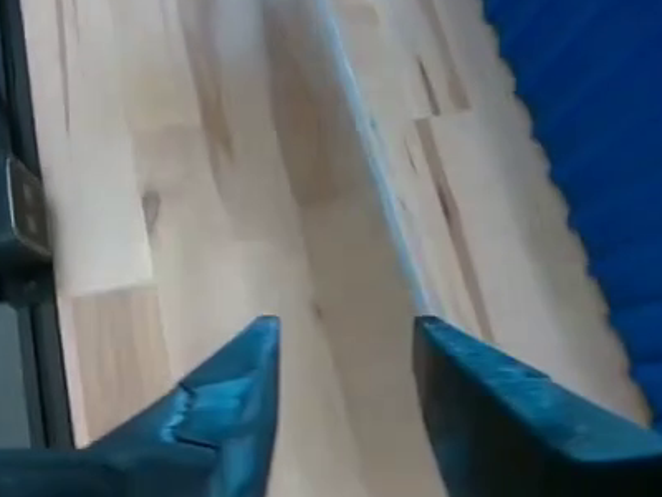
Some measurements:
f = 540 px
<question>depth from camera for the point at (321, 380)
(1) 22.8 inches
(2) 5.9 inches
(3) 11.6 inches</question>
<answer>3</answer>
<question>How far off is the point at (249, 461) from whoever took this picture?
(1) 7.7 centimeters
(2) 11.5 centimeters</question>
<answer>1</answer>
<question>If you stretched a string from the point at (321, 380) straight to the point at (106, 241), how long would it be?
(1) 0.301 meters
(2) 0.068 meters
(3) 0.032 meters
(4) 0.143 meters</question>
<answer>4</answer>
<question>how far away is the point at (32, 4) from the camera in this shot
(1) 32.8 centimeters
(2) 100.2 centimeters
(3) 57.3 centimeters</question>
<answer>1</answer>
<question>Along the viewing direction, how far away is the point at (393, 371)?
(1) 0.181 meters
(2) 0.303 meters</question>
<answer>2</answer>
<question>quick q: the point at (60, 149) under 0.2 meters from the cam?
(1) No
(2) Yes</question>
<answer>1</answer>
